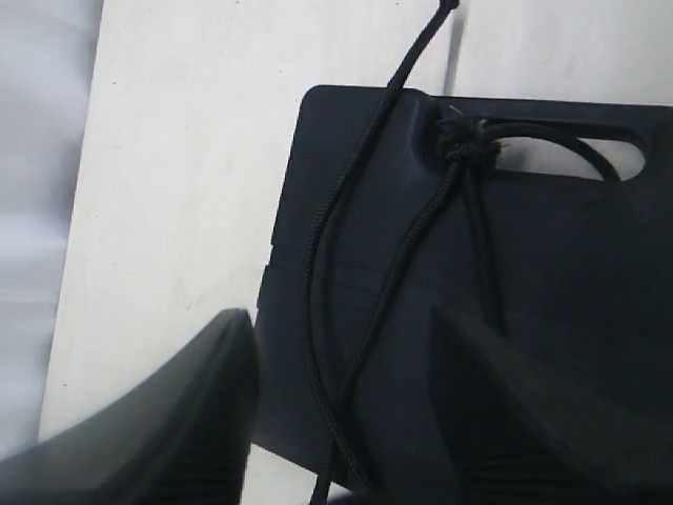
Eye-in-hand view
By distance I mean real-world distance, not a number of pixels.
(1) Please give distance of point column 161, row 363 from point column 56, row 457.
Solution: 0.365 m
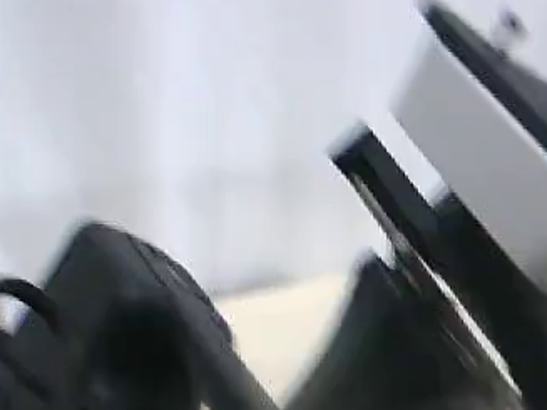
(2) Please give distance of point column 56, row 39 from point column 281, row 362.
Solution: 0.283 m
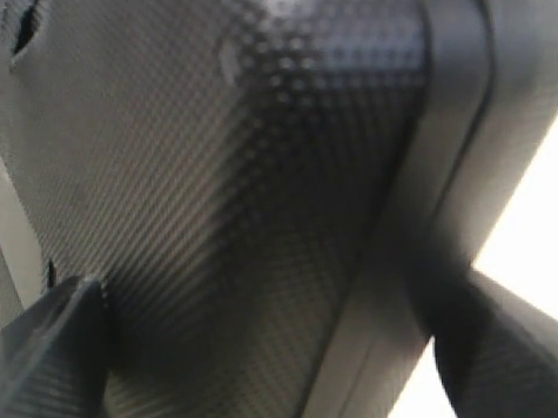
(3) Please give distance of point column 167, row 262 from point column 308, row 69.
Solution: 0.040 m
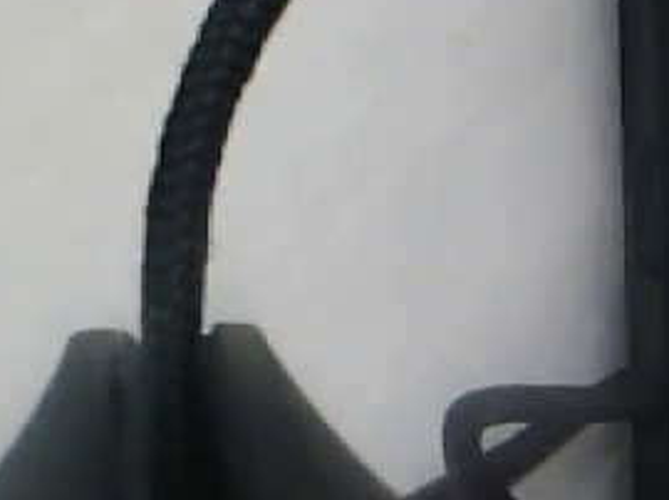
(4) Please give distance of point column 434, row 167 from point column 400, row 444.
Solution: 0.077 m
